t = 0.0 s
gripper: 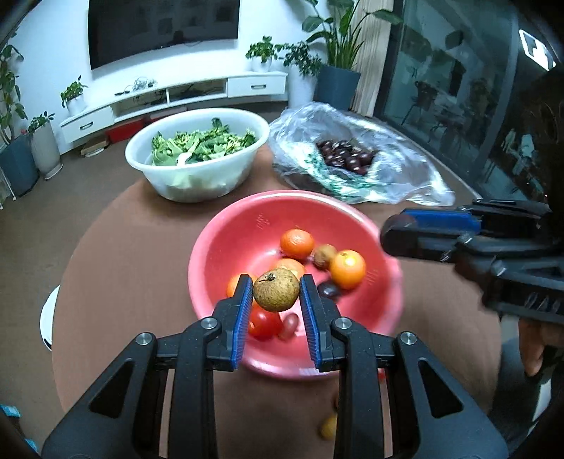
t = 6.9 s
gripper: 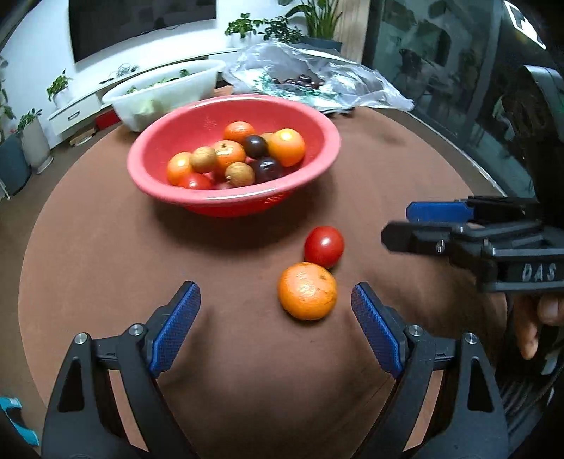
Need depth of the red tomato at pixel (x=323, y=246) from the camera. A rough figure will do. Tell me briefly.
14 cm, roughly.

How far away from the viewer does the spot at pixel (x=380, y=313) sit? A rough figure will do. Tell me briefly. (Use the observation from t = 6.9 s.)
Estimated at 8 cm.

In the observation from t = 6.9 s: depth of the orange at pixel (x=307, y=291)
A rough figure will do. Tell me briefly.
Estimated at 12 cm.

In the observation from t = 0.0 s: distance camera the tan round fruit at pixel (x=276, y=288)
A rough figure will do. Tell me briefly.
It's 11 cm away.

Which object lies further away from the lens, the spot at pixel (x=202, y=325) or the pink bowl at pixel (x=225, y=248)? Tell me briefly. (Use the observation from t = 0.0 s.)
The pink bowl at pixel (x=225, y=248) is the more distant one.

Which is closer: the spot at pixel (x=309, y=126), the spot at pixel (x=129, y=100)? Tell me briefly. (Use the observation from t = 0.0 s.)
The spot at pixel (x=309, y=126), by the look of it.

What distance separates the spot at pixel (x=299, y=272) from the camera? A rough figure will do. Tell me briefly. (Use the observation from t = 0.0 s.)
It's about 21 cm away.

